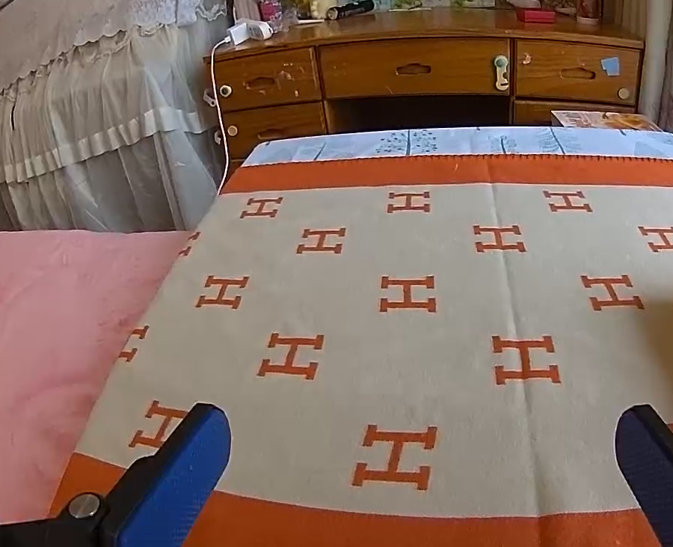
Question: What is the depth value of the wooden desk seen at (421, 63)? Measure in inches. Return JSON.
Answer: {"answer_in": 41.6}

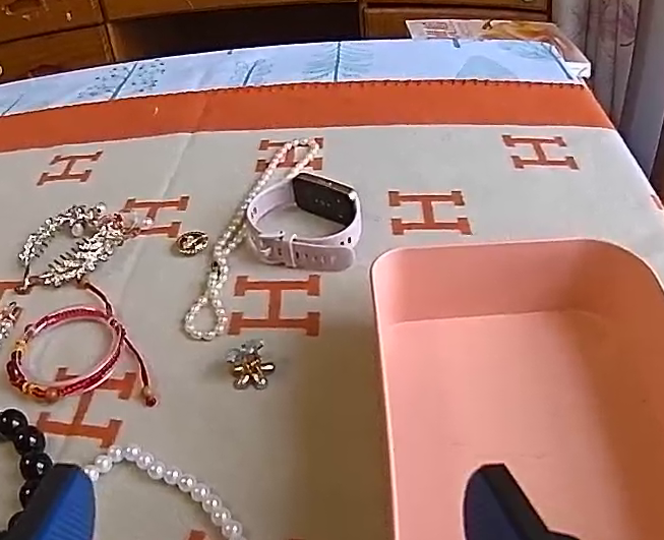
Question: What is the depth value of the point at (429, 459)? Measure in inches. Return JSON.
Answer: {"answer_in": 9.5}

